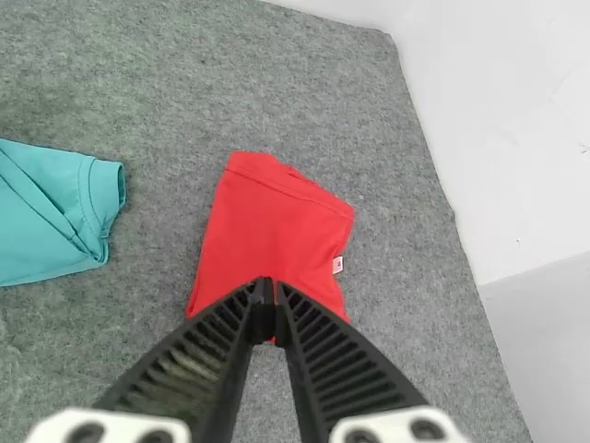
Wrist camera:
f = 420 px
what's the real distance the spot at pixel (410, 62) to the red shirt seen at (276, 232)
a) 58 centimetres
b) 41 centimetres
b
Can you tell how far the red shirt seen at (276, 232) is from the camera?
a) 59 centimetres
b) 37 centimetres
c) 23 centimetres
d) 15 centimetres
b
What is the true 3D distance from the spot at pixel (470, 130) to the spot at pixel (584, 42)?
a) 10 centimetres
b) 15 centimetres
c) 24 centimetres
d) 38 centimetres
b
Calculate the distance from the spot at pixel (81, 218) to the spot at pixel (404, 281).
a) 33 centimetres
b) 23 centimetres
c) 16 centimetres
a
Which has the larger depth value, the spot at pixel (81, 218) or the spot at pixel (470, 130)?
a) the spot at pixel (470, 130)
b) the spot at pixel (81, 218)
a
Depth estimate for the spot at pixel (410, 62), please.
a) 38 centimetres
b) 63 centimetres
b
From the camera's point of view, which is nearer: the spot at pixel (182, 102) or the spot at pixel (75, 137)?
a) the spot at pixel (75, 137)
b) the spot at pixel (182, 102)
a
